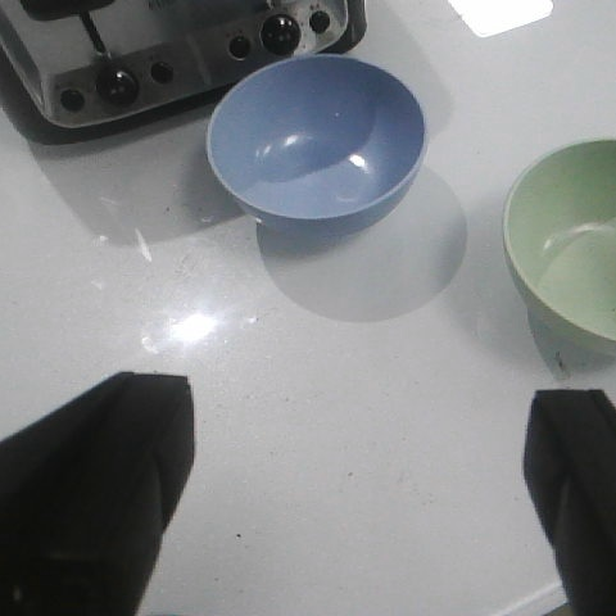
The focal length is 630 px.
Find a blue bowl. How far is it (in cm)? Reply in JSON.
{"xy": [315, 144], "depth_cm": 44.2}
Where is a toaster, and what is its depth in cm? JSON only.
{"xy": [93, 60], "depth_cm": 40.4}
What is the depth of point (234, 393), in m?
0.36
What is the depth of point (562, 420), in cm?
9.6
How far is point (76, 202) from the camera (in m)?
0.43
